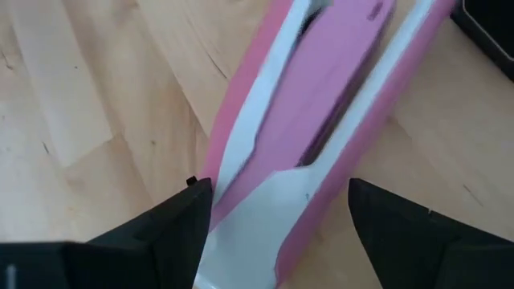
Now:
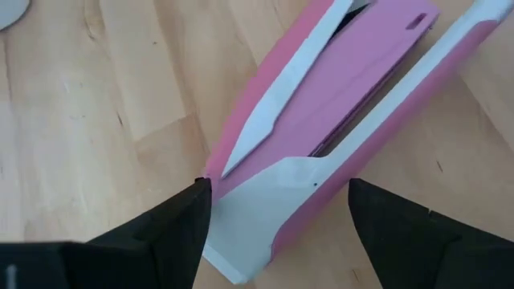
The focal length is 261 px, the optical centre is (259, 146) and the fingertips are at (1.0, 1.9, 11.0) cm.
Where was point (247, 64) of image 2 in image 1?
[167, 80]
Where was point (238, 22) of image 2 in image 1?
[155, 38]
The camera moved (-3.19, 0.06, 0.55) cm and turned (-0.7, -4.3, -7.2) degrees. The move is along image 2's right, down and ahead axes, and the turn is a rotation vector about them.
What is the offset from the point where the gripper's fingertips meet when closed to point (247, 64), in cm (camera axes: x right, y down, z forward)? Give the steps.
Same point in image 1: (167, 80)
Lens distortion: small
Corrected for the turn = (167, 80) rotated by (0.7, 4.3, 7.2) degrees = (197, 68)
Parallax in x = 197 − 247 = -50 px
Pixels from centre = 197 − 259 = -62 px
Depth = (focal length × move right − pixels from centre × move ahead) / parallax = (261 × (-3.19) − (-62) × 0.55) / (-50) = (-832.59 − (-34.1)) / (-50) = -798.49 / (-50) = 16.0 cm
Right of the camera = (x − centre x) × depth / focal length = (247 − 259) × 16.0 / 261 = -0.7 cm
Down from the camera = (y − centre y) × depth / focal length = (64 − 146) × 16.0 / 261 = -5.0 cm
From the fingertips = (right, down, depth) − fingertips = (-0.7, -5.0, 16.0) − (1.0, 1.9, 11.0) = (-1.7, -6.9, 5.0) cm
Would closing now pinch that exact spot? no
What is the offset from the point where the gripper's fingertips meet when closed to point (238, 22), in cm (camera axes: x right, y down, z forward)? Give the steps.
Same point in image 1: (155, 38)
Lens distortion: small
Corrected for the turn = (155, 38) rotated by (0.7, 4.3, 7.2) degrees = (191, 26)
Parallax in x = 191 − 238 = -47 px
Pixels from centre = 191 − 259 = -68 px
Depth = (focal length × move right − pixels from centre × move ahead) / parallax = (261 × (-3.19) − (-68) × 0.55) / (-47) = (-832.59 − (-37.4)) / (-47) = -795.19 / (-47) = 16.9 cm
Right of the camera ≈ -1.4 cm
Down from the camera ≈ -8.2 cm
From the fingertips = (right, down, depth) − fingertips = (-1.4, -8.2, 16.9) − (1.0, 1.9, 11.0) = (-2.4, -10.1, 5.9) cm
Would closing now pinch that exact spot? no
